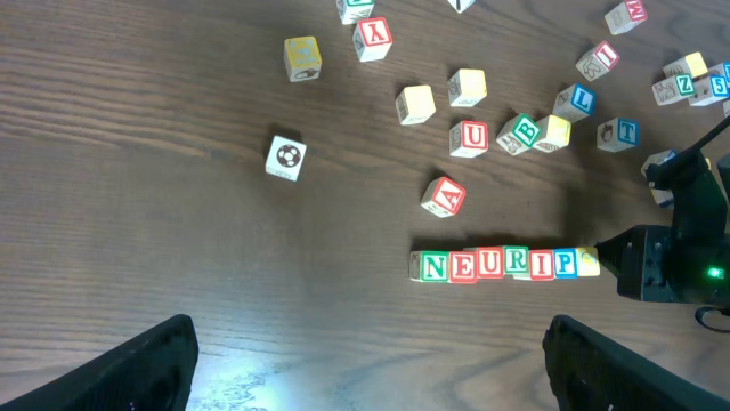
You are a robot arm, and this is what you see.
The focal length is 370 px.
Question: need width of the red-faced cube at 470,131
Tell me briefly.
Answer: roughly 3.9 centimetres

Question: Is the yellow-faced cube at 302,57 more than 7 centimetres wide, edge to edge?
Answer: no

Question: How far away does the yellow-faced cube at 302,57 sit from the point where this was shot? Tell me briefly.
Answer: 35.5 centimetres from the camera.

